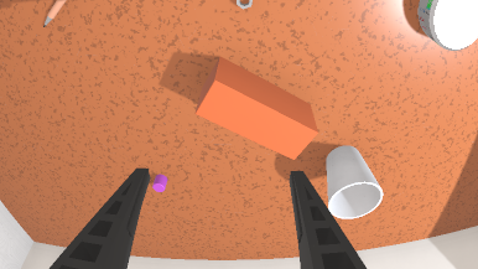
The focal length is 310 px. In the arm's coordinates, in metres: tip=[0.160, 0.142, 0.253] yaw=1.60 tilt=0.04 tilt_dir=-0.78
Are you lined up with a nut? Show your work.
Nut: pixel (244, 5)
Where the gripper would land: (239, 18)
Error right in the picture ≈ 0.006 m
Error up in the picture ≈ 0.016 m
Picture right, in the arm's axes = (cos(yaw), sin(yaw)) = (cos(1.60), sin(1.60)) = (-0.029, 1.000)
Picture up, in the arm's axes = (-sin(yaw), cos(yaw)) = (-1.000, -0.029)
Move = error right × picture right + error up × picture up = 0.006 × (-0.029, 1.000) + 0.016 × (-1.000, -0.029) = (-0.016, 0.006) m
Goal = tip + move = (0.160, 0.142) + (-0.016, 0.006) = (0.144, 0.148) m
Length of the move = √((-0.016)² + 0.006²) = 0.017 m
Lined up (within 0.02 m)? 0.017 < 0.02, so yes
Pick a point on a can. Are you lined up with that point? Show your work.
Can: pixel (452, 11)
Where the gripper would land: (239, 18)
Error right in the picture ≈ 0.232 m
Error up in the picture ≈ 0.036 m
Picture right, in the arm's axes = (cos(yaw), sin(yaw)) = (cos(1.60), sin(1.60)) = (-0.029, 1.000)
Picture up, in the arm's axes = (-sin(yaw), cos(yaw)) = (-1.000, -0.029)
Move = error right × picture right + error up × picture up = 0.232 × (-0.029, 1.000) + 0.036 × (-1.000, -0.029) = (-0.043, 0.231) m
Goal = tip + move = (0.160, 0.142) + (-0.043, 0.231) = (0.117, 0.373) m
Length of the move = √((-0.043)² + 0.231²) = 0.235 m
Lined up (within 0.02 m)? 0.235 ≥ 0.02, so no
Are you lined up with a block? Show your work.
Block: pixel (256, 109)
Where the gripper would land: (239, 18)
Error right in the picture ≈ 0.021 m
Error up in the picture ≈ -0.079 m
Picture right, in the arm's axes = (cos(yaw), sin(yaw)) = (cos(1.60), sin(1.60)) = (-0.029, 1.000)
Picture up, in the arm's axes = (-sin(yaw), cos(yaw)) = (-1.000, -0.029)
Move = error right × picture right + error up × picture up = 0.021 × (-0.029, 1.000) + (-0.079) × (-1.000, -0.029) = (0.078, 0.023) m
Goal = tip + move = (0.160, 0.142) + (0.078, 0.023) = (0.238, 0.165) m
Length of the move = √(0.078² + 0.023²) = 0.081 m
Lined up (within 0.02 m)? 0.081 ≥ 0.02, so no
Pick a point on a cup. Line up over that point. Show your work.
Cup: pixel (348, 174)
Where the gripper would land: (239, 18)
Error right in the picture ≈ 0.138 m
Error up in the picture ≈ -0.169 m
Picture right, in the arm's axes = (cos(yaw), sin(yaw)) = (cos(1.60), sin(1.60)) = (-0.029, 1.000)
Picture up, in the arm's axes = (-sin(yaw), cos(yaw)) = (-1.000, -0.029)
Move = error right × picture right + error up × picture up = 0.138 × (-0.029, 1.000) + (-0.169) × (-1.000, -0.029) = (0.165, 0.143) m
Goal = tip + move = (0.160, 0.142) + (0.165, 0.143) = (0.325, 0.285) m
Length of the move = √(0.165² + 0.143²) = 0.218 m
Lined up before moving (within 0.02 m)? 0.218 ≥ 0.02, so no
